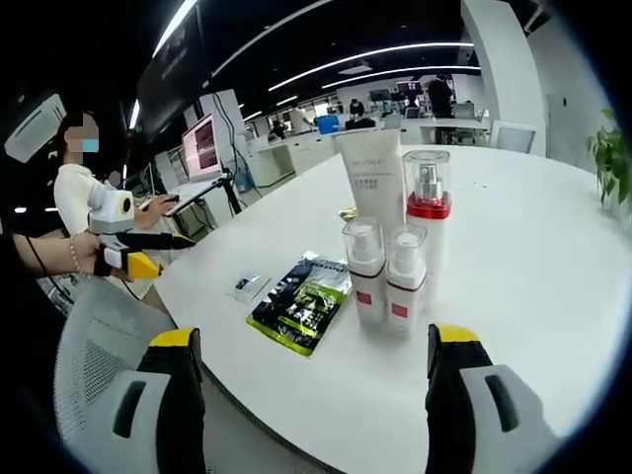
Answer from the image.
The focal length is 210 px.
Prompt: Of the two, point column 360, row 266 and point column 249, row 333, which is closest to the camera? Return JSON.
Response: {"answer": "point column 360, row 266"}

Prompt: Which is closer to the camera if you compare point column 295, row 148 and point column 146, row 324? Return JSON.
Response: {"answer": "point column 146, row 324"}

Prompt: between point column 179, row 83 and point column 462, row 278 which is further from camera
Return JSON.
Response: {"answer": "point column 179, row 83"}

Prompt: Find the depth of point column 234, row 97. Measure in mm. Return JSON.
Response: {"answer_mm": 3642}

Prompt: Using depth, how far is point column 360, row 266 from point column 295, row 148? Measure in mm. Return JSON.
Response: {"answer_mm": 3067}

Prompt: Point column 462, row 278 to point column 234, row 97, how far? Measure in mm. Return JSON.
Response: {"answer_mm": 5067}

